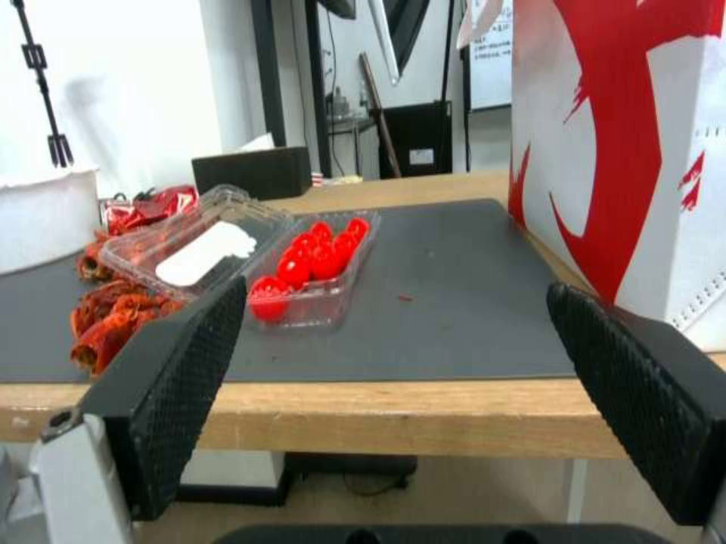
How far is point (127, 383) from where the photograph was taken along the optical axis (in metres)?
0.07

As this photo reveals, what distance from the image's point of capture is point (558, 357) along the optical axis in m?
0.23

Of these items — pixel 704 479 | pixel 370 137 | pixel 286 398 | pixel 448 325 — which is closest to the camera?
pixel 704 479

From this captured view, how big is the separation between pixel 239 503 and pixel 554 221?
1182mm

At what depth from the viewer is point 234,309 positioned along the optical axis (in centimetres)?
11.4

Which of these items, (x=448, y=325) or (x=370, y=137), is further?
(x=370, y=137)

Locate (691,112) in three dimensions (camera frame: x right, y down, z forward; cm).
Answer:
(16.7, -6.1, 18.8)

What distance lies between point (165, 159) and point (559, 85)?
2.837 ft

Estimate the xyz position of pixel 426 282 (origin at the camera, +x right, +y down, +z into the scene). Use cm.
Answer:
(5.7, 0.8, 34.6)

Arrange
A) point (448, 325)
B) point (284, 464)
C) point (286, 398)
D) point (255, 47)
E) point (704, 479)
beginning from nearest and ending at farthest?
point (704, 479)
point (286, 398)
point (448, 325)
point (255, 47)
point (284, 464)

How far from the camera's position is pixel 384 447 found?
219 millimetres

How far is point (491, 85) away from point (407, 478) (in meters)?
1.99

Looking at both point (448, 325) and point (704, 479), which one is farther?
point (448, 325)

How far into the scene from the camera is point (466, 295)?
0.32 metres

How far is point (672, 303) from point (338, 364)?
204mm

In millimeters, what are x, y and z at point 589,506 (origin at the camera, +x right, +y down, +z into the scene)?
(632, 495, 1031)

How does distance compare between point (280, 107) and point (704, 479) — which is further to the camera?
point (280, 107)

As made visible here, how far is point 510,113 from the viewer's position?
260.5cm

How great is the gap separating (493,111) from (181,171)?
230.3 centimetres

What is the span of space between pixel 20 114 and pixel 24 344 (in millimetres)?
870

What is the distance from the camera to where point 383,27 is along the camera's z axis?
122.5 cm

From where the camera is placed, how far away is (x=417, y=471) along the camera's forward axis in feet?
3.91

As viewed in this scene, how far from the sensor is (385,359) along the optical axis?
25.4 centimetres
